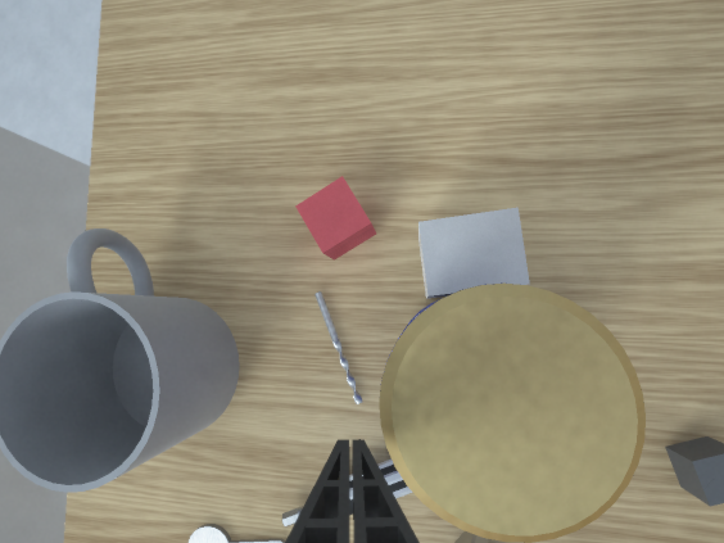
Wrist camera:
<question>Find the depth of the can at (512,412).</question>
<answer>112 mm</answer>
<question>Looking at this photo, is the spot at pixel (1,43) farther from the camera than the block at (471,252)?</question>
<answer>Yes</answer>
<question>What's farther from the viewpoint: the cube at (711,470) or the mug at (102,375)?</question>
<answer>The mug</answer>
<question>From this vantage point, how far off is the spot at pixel (719,184)?</question>
<answer>212 mm</answer>
<question>which is deeper the spot at pixel (381,408) or the spot at pixel (302,338)</question>
<answer>The spot at pixel (302,338)</answer>
